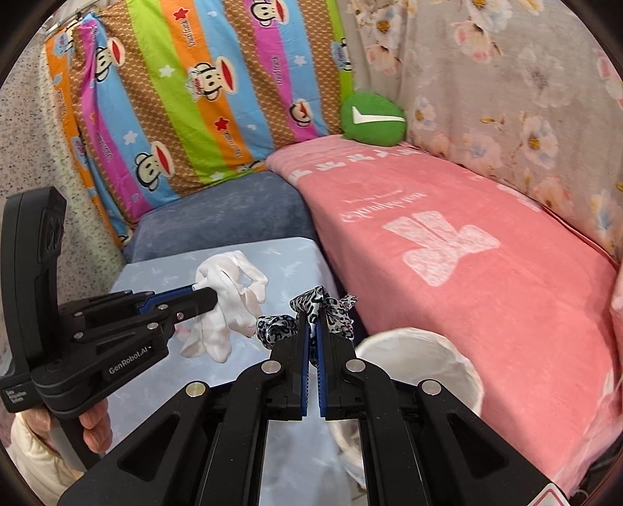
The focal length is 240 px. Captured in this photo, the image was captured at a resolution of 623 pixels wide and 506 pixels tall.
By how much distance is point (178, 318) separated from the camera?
13.6 cm

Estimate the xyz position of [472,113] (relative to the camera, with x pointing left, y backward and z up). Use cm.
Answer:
(-61.7, -64.8, 57.3)

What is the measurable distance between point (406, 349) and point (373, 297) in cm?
17.3

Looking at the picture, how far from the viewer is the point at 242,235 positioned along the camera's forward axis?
0.850m

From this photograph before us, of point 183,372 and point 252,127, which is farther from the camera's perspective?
point 252,127

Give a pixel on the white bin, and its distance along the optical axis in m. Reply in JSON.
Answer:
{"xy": [420, 361], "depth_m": 0.404}

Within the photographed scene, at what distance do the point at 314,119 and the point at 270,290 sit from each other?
98.0 centimetres

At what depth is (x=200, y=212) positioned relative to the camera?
0.892 meters

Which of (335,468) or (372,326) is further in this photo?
(372,326)

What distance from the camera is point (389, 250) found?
0.501m

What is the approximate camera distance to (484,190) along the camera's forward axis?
66.7cm

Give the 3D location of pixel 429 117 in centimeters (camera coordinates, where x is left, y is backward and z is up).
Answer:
(-53.0, -86.0, 65.8)

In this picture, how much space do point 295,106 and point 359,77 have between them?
418mm

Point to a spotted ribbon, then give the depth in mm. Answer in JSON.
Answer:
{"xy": [311, 307], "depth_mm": 126}

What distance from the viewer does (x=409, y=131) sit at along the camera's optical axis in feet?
3.426

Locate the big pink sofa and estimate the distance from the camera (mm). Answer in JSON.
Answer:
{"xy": [486, 280], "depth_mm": 404}

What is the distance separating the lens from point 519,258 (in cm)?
42.1

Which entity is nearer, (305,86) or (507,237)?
(507,237)

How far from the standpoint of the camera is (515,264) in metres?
0.413

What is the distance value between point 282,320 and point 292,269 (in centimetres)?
41.9
